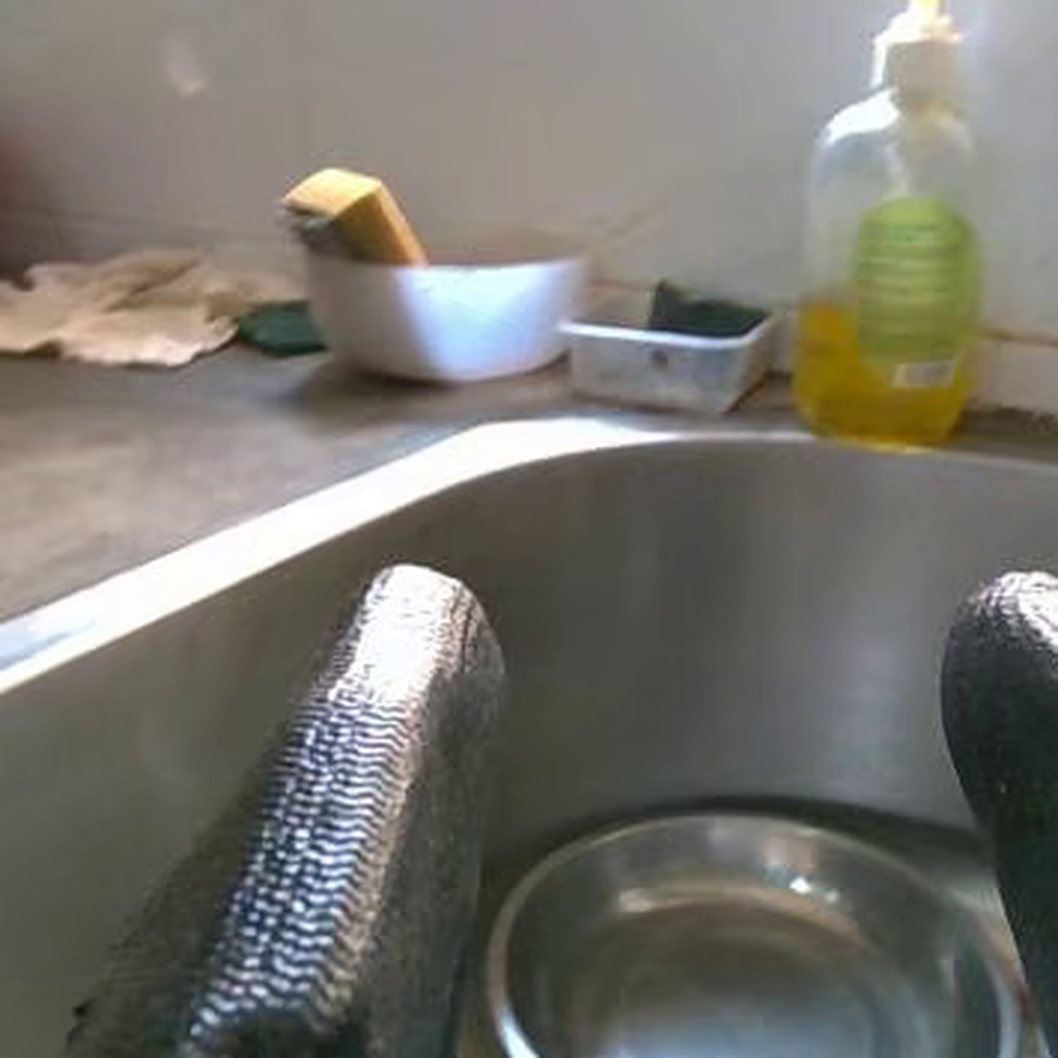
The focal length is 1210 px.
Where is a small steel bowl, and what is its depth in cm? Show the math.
Location: (743, 1005)
Endpoints: (493, 1016), (1014, 1016)
Span in pixels = 1014 − 493 = 521 px
Real span ≈ 17.7 cm
Depth = focal length × real span ÷ span in pixels = 1210 × 17.7 ÷ 521 = 41.1 cm
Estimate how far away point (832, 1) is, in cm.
49.5
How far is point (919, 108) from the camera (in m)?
0.440
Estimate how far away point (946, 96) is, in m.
0.440
